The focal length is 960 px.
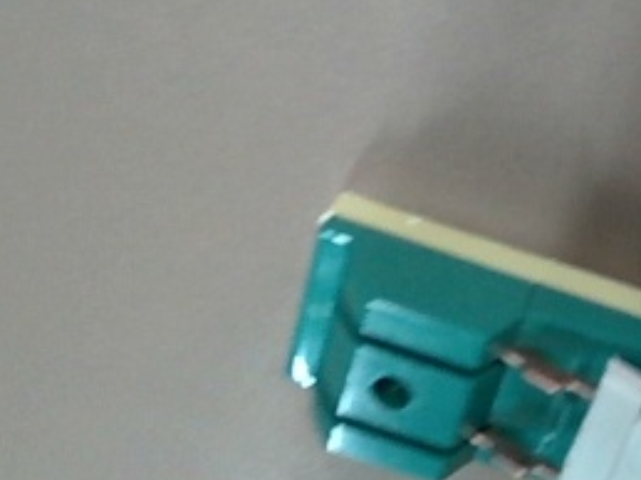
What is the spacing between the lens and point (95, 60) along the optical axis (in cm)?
25.0

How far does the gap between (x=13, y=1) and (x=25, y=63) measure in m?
0.02

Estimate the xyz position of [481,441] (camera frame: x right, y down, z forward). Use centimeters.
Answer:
(3.7, 4.6, 21.5)

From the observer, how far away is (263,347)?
0.27m

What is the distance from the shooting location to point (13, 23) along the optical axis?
25.3cm

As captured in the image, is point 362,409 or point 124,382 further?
point 124,382

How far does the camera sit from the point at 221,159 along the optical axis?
0.25 meters

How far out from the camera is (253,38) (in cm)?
23.5

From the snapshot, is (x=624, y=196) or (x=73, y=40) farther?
(x=73, y=40)

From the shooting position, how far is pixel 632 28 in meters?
0.21

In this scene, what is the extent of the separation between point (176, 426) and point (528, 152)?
0.13 m

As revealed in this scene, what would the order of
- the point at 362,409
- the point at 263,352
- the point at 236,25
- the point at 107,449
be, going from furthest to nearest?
the point at 107,449 > the point at 263,352 > the point at 236,25 > the point at 362,409

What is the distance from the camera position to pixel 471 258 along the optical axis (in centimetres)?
22.6

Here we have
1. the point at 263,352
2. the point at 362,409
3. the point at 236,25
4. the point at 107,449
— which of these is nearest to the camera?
the point at 362,409

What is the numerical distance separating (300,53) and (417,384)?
85 mm

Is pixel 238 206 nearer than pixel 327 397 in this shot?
No

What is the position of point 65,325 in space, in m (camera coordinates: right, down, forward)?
(-0.071, 0.024, 0.282)

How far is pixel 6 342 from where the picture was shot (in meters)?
0.29

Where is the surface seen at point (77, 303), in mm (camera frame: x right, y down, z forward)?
(-66, 18, 279)

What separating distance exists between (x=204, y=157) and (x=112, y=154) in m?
0.03

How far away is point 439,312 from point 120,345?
113 millimetres

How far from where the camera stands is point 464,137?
0.23 metres
